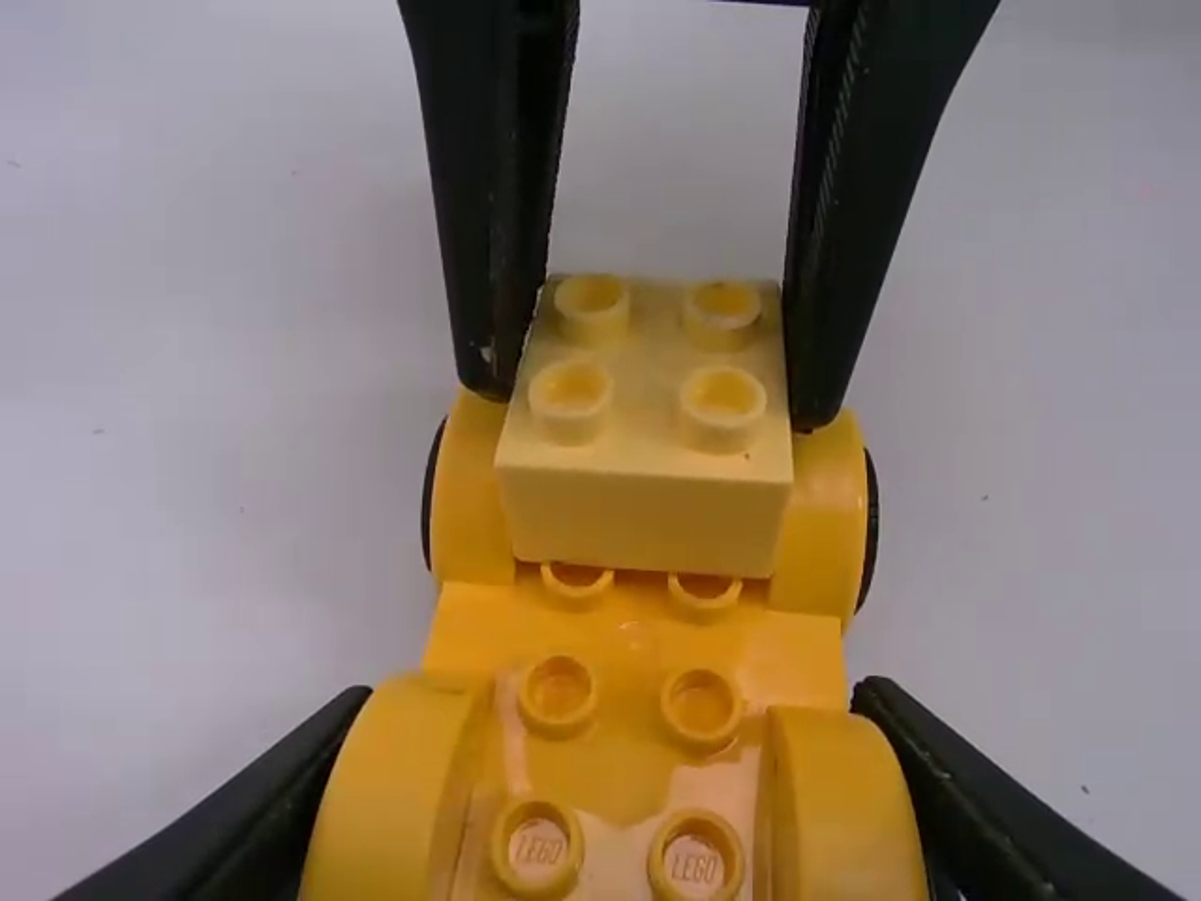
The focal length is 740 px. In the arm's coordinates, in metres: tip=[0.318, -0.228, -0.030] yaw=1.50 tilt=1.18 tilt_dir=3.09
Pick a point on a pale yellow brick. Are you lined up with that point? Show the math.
Pale yellow brick: at (650, 519)
Spot straight below the gripper: (620, 723)
Gap right in the image: about 0.004 m
Gap up in the image: about 0.014 m
Image right, in the arm's axes = (cos(yaw), sin(yaw)) = (cos(1.50), sin(1.50)) = (0.071, 0.997)
Image up, in the arm's axes = (-sin(yaw), cos(yaw)) = (-0.997, 0.071)
Move = gap right * image right + gap up * image up = 0.004 * (0.071, 0.997) + 0.014 * (-0.997, 0.071) = (-0.014, 0.005) m
Goal = tip + move = (0.318, -0.228) + (-0.014, 0.005) = (0.304, -0.223) m
Length of the move = sqrt((-0.014)^2 + 0.005^2) = 0.015 m
Lined up (within 0.02 m)? 0.015 < 0.02, so yes
